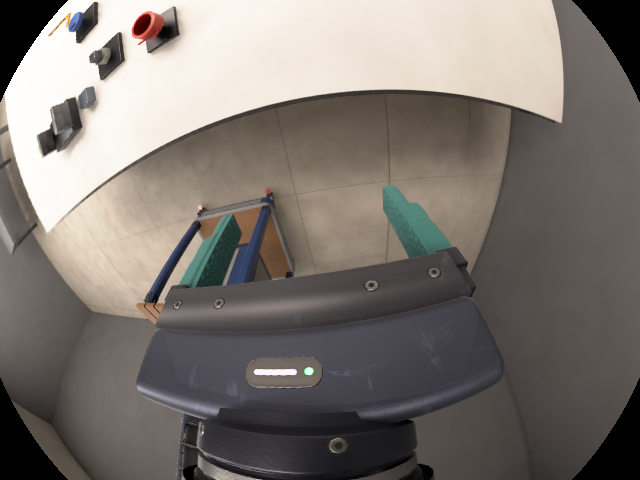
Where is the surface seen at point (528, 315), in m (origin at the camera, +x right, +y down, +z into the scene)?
(1.634, 0.592, 0.982)

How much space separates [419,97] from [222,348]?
4.415 ft

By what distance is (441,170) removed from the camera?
3.912 ft

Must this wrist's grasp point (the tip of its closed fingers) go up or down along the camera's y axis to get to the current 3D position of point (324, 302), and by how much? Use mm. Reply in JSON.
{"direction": "down", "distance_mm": 39}

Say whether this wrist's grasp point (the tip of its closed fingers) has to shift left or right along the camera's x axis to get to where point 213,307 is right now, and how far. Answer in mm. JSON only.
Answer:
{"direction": "left", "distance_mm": 27}

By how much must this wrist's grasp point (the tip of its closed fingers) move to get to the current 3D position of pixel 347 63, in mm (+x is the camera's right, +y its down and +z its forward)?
(63, -326, 157)

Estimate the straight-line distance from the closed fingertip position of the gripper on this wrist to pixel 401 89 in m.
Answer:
0.394

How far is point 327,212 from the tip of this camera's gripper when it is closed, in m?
1.233

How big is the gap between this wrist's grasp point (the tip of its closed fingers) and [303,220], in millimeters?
1260

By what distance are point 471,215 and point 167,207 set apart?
239.7cm

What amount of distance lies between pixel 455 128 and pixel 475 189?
0.533 metres

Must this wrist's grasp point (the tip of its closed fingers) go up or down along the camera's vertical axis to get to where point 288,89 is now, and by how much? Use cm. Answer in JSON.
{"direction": "up", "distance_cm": 27.8}

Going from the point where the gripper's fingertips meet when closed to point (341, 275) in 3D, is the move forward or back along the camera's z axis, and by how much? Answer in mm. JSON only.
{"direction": "back", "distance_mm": 86}

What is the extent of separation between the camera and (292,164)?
45.74 inches

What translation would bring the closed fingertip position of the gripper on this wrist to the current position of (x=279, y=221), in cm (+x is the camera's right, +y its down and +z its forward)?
(-24.0, -9.2, 112.1)

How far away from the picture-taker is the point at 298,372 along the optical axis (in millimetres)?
41

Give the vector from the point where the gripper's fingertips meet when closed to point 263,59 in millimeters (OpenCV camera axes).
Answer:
(-102, -333, 143)

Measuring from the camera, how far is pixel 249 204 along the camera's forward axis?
1156 mm

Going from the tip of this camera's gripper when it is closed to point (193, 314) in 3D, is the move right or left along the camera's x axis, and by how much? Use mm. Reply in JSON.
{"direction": "left", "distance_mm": 35}

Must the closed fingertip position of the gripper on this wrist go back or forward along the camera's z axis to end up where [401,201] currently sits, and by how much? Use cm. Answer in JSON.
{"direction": "back", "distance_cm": 3.2}
